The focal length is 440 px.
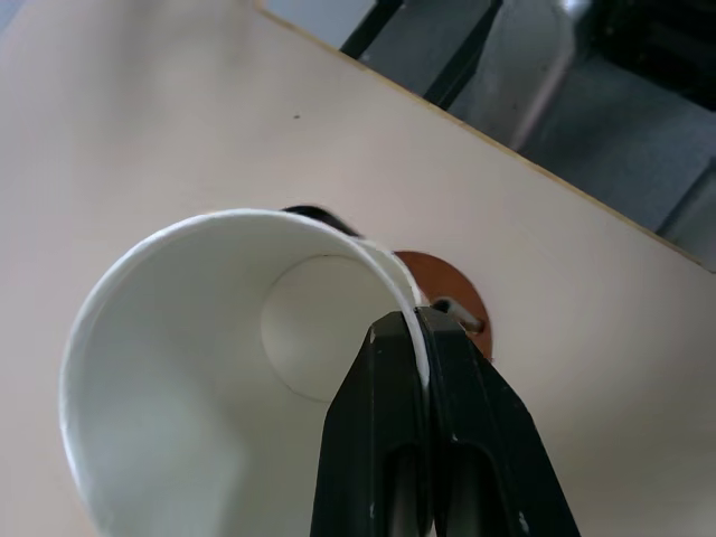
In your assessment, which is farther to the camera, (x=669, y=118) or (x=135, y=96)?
(x=669, y=118)

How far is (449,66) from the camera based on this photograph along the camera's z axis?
0.882 m

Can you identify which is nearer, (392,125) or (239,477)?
(239,477)

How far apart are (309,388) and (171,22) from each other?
0.339m

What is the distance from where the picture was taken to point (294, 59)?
1.016 feet

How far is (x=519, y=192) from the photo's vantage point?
25.3cm

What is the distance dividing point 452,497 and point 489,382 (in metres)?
0.017

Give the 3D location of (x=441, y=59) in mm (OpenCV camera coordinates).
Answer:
(168, -426, 886)

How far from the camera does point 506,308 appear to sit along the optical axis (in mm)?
248

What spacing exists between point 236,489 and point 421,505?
62mm

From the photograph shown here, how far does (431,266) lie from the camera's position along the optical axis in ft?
0.847

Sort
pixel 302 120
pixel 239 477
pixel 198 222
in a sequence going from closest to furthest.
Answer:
pixel 198 222 < pixel 239 477 < pixel 302 120

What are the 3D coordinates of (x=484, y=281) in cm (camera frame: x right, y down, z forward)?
(7.3, 0.6, 25.3)

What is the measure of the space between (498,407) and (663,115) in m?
0.992

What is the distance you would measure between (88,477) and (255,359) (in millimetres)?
67

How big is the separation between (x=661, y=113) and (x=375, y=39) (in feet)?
1.897

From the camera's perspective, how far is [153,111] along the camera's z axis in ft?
1.127

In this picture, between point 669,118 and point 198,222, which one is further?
point 669,118

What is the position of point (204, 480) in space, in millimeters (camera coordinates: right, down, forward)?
(-36, 49, 101)

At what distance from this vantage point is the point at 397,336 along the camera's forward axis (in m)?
0.076

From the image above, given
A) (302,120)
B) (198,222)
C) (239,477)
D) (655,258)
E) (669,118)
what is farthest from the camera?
(669,118)

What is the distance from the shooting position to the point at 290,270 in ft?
0.472

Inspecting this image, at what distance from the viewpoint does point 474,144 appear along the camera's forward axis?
264mm
